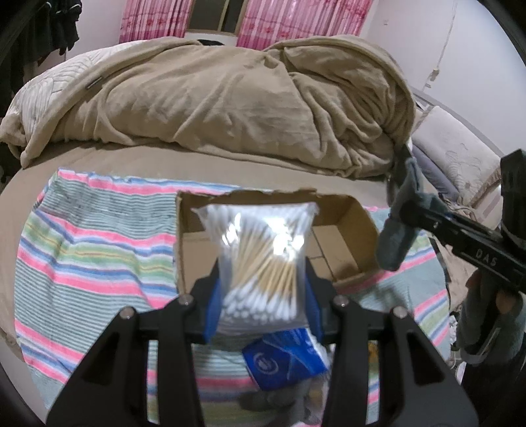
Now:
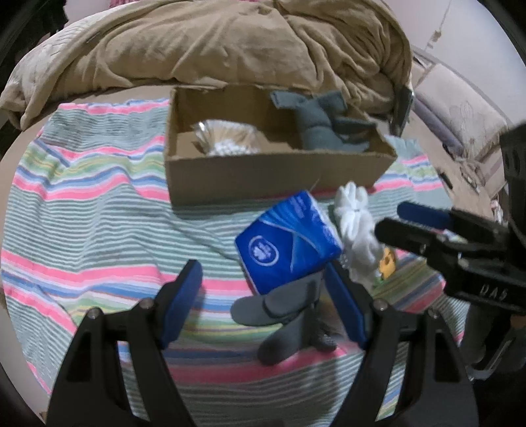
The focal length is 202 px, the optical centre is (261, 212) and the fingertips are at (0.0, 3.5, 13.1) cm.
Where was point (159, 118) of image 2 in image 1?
[163, 207]
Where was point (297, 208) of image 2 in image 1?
[295, 337]
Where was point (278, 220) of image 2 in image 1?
[279, 343]
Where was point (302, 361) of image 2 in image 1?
out of view
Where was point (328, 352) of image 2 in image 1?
[313, 425]
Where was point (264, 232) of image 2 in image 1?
[266, 350]
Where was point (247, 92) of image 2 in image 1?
[253, 197]
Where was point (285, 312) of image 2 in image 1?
[281, 404]
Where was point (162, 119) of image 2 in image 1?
[167, 210]
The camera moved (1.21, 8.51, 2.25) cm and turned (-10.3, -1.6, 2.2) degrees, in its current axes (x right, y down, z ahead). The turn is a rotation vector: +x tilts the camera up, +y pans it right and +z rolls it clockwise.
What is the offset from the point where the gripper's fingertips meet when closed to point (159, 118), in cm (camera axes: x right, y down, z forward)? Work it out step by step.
In image 1: (163, 207)
Lens distortion: too large to triangulate
Estimated depth: about 23.8 cm
Right of the camera: about -14.4 cm
Down from the camera: about -13.3 cm
From the fingertips = (right, down, depth) - fingertips = (-14.4, -13.3, 23.8) - (0.0, 3.5, 13.1) = (-14.4, -16.8, 10.7) cm
Between the fingers? no
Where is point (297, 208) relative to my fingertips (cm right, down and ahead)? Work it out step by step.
In image 1: (295, 337)
Lens distortion: too large to triangulate
Estimated depth: about 14.9 cm
Right of the camera = (x - centre x) * depth / focal length = (297 - 261) * 14.9 / 202 = 2.7 cm
Down from the camera = (y - centre y) * depth / focal length = (208 - 212) * 14.9 / 202 = -0.3 cm
From the fingertips = (right, down, depth) - fingertips = (2.7, -0.3, 14.9) - (0.0, 3.5, 13.1) = (2.7, -3.8, 1.8) cm
Between the fingers? no
